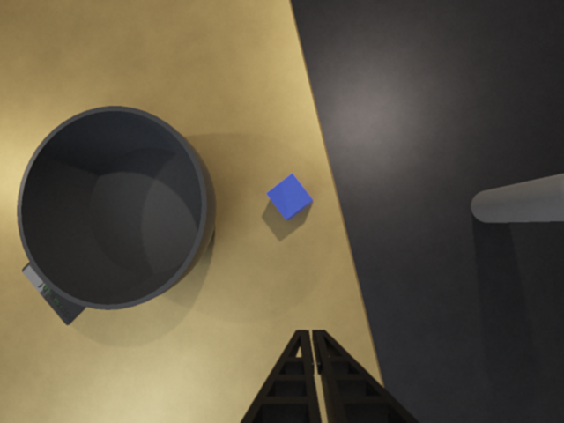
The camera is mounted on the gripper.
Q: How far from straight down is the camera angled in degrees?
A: about 7°
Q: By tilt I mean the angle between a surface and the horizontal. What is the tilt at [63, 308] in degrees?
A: about 0°
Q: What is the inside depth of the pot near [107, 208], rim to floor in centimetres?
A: about 6.6 centimeters
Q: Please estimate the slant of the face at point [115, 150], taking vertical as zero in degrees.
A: about 29°
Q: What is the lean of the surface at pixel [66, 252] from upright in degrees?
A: about 14°
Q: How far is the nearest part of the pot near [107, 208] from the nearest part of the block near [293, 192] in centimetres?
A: about 4.8 centimeters
